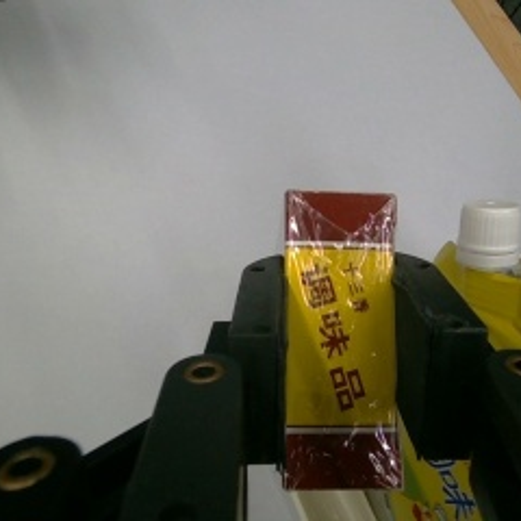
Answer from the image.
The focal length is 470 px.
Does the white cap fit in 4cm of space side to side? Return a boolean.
true

